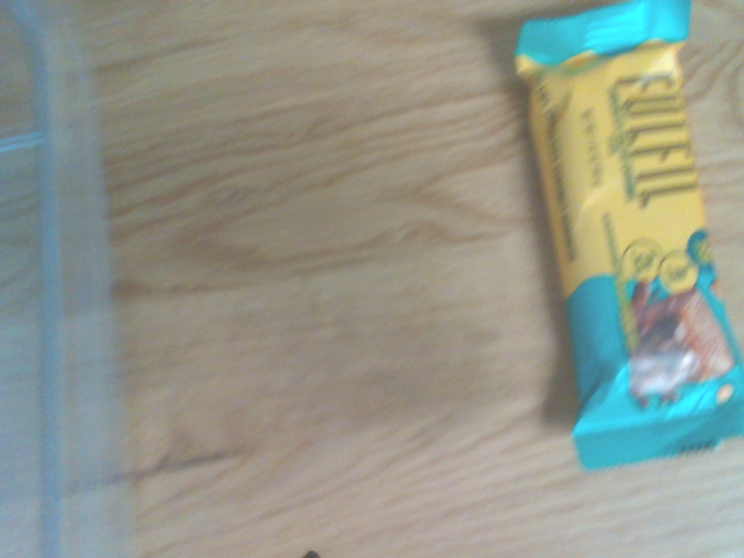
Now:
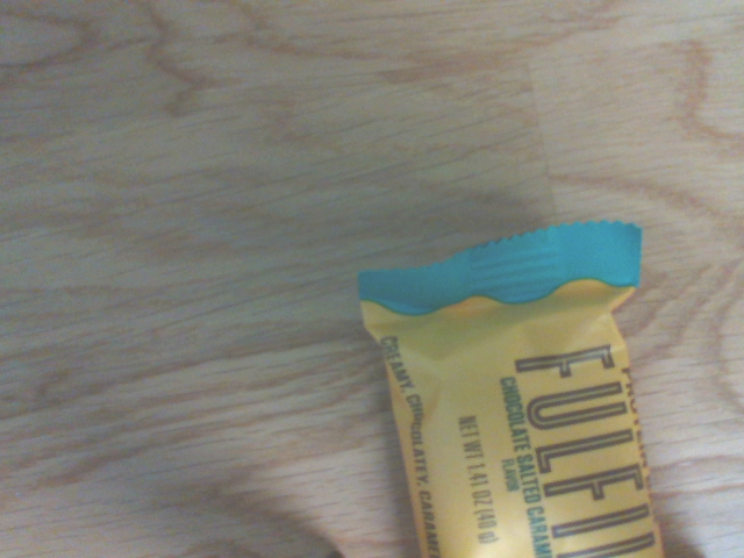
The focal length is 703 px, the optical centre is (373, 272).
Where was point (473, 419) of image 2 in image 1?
[589, 113]
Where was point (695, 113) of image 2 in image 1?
out of view
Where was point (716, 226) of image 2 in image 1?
[732, 17]
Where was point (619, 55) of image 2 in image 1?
out of view
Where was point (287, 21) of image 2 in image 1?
out of view
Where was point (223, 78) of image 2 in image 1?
out of view
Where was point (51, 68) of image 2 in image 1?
out of view
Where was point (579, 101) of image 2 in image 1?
out of view
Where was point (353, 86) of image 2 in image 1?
out of view
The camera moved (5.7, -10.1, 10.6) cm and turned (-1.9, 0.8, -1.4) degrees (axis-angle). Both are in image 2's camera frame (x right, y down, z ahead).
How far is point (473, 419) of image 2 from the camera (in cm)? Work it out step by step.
In image 1: (589, 113)
Lens distortion: small
Without the rotation = (589, 113) rotated by (1.9, -0.8, 1.4) degrees = (584, 94)
Parallax in y = 94 - 419 = -325 px
Pixels from centre = 94 - 272 = -178 px
Depth = (focal length * move down - pixels from centre * move ahead) / parallax = (703 * (-10.1) - (-178) * 10.6) / (-325) = (-7100.3 - (-1886.8)) / (-325) = -5213.5 / (-325) = 16.0 cm
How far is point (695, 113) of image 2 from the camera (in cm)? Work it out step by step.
In image 1: out of view, so can't triangulate
Depth by eye ≈ 19.3 cm
